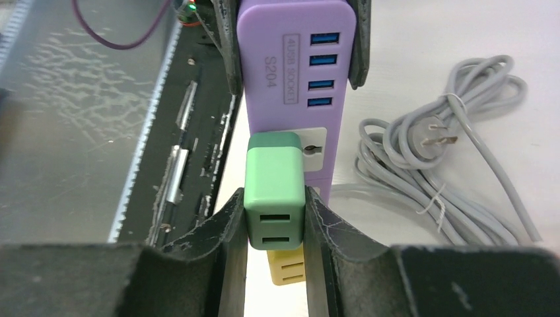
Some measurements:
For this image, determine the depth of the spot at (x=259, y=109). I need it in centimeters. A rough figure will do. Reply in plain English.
The spot at (x=259, y=109) is at a depth of 14 cm.

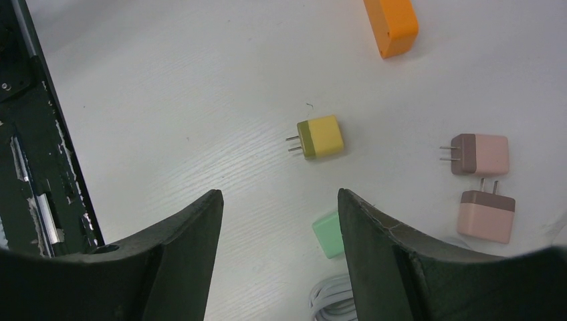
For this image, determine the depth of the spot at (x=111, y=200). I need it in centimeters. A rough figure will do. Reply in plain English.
The spot at (x=111, y=200) is at a depth of 37 cm.

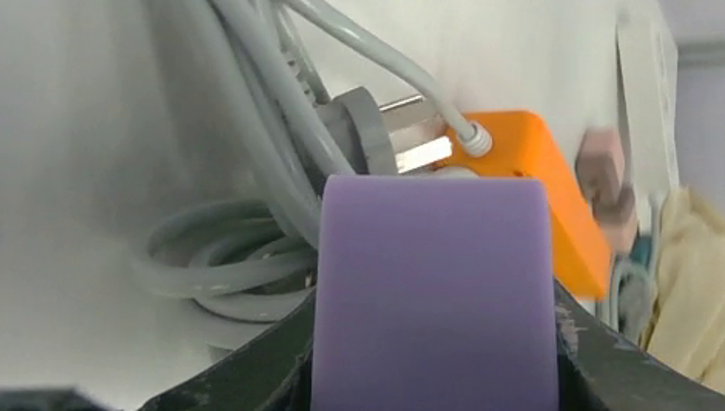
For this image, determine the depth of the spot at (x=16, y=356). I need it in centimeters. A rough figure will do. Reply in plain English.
The spot at (x=16, y=356) is at a depth of 16 cm.

